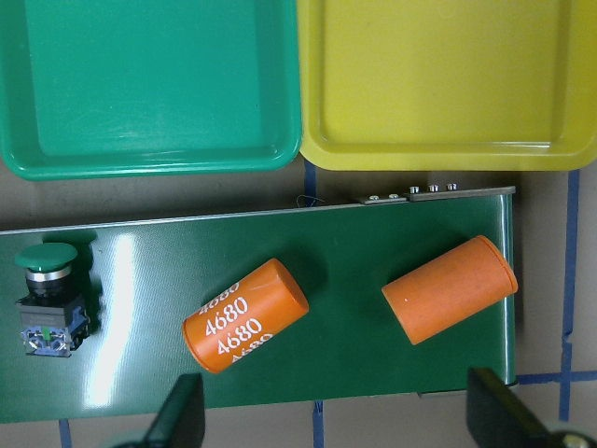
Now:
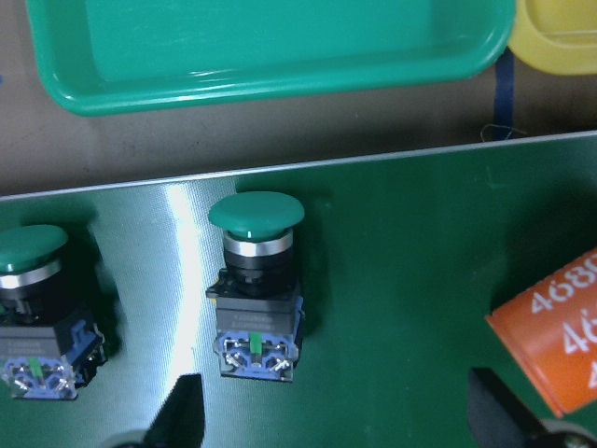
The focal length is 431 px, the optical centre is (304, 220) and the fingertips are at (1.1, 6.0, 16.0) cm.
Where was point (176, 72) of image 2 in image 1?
[96, 154]
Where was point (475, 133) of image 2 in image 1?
[293, 200]
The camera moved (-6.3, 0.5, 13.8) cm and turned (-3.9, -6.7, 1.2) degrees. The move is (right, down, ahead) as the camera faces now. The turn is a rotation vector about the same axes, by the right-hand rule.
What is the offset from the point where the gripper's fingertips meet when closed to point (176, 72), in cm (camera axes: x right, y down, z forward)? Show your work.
Same point in image 1: (96, 154)
Lens distortion: small
With the camera's turn undone = (96, 154) rotated by (3.9, 6.7, -1.2) degrees = (151, 131)
Parallax in y = 131 − 72 = 59 px
Pixels from centre = 131 − 220 = -89 px
Depth = (focal length × move down − pixels from centre × move ahead) / parallax = (431 × 0.5 − (-89) × 13.8) / 59 = (215.5 − (-1228.2)) / 59 = 1443.7 / 59 = 24.5 cm
Right of the camera = (x − centre x) × depth / focal length = (176 − 304) × 24.5 / 431 = -7.3 cm
Down from the camera = (y − centre y) × depth / focal length = (72 − 220) × 24.5 / 431 = -8.4 cm
From the fingertips = (right, down, depth) − fingertips = (-7.3, -8.4, 24.5) − (1.1, 6.0, 16.0) = (-8.4, -14.4, 8.5) cm
If I closed now, would that point be between the fingertips? no
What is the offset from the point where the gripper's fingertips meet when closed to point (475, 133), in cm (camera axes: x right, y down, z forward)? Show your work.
Same point in image 1: (293, 200)
Lens distortion: small
With the camera's turn undone = (293, 200) rotated by (3.9, 6.7, -1.2) degrees = (343, 170)
Parallax in x = 343 − 475 = -132 px
Pixels from centre = 343 − 304 = 39 px
Depth = (focal length × move right − pixels from centre × move ahead) / parallax = (431 × (-6.3) − 39 × 13.8) / (-132) = (-2715.3 − 538.2) / (-132) = -3253.5 / (-132) = 24.6 cm
Right of the camera = (x − centre x) × depth / focal length = (475 − 304) × 24.6 / 431 = 9.8 cm
Down from the camera = (y − centre y) × depth / focal length = (133 − 220) × 24.6 / 431 = -5.0 cm
From the fingertips = (right, down, depth) − fingertips = (9.8, -5.0, 24.6) − (1.1, 6.0, 16.0) = (8.7, -11.0, 8.6) cm
If I closed now, would that point be between the fingertips? no
